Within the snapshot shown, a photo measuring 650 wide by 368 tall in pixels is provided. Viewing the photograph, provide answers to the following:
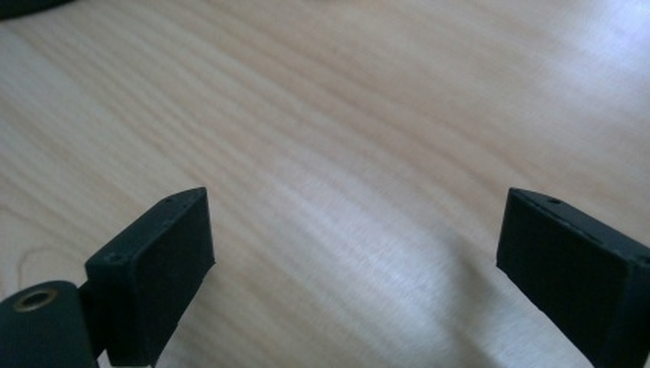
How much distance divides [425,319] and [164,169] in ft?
0.359

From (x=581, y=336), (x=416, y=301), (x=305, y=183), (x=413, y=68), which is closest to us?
(x=581, y=336)

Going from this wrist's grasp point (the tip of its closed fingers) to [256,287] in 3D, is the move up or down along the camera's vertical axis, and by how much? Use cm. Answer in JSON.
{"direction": "down", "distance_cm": 2.6}

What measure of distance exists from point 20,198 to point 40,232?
0.019m

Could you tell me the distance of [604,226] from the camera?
0.225 feet

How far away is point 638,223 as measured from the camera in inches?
4.52

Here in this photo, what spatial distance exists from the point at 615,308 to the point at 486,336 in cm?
4.7

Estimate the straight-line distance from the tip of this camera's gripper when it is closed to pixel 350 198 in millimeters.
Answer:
11

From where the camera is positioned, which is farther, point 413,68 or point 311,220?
point 413,68

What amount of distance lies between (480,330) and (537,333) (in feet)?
0.055

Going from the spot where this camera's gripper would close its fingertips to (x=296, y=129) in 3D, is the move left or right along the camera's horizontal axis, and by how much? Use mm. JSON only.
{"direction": "left", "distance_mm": 20}

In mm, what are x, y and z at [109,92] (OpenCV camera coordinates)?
(-97, -42, 150)

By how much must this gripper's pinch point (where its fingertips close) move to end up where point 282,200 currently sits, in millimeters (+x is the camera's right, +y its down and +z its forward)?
(-24, -3, 11)

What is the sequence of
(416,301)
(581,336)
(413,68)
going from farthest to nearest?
1. (413,68)
2. (416,301)
3. (581,336)

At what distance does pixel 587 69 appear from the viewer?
5.80 inches

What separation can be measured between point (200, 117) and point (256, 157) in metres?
0.033

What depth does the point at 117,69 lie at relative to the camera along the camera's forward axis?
0.156 m

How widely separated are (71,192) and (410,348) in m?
0.135

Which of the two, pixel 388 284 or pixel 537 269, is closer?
pixel 537 269

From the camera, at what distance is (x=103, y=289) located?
0.060 m

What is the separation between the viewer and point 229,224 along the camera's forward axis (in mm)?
119

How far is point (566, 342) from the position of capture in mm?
99

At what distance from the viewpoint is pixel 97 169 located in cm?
13.2

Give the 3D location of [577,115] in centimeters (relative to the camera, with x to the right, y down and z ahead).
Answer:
(10.5, -2.8, 13.6)

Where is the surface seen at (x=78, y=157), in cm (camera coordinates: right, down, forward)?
(-10.0, -1.1, 13.5)

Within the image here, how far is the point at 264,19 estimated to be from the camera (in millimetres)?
169
